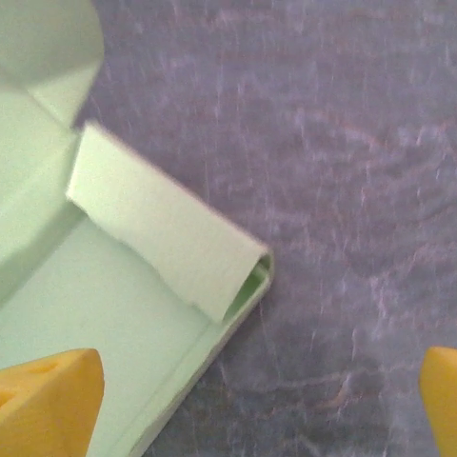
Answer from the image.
**Question:** Looking at the gripper, is the paper box near 83,249 off to its left or its right?
**Answer:** Left

**Question:** Forward distance along the tool axis, fingertips to the paper box near 83,249?
**Answer:** 3.7 in

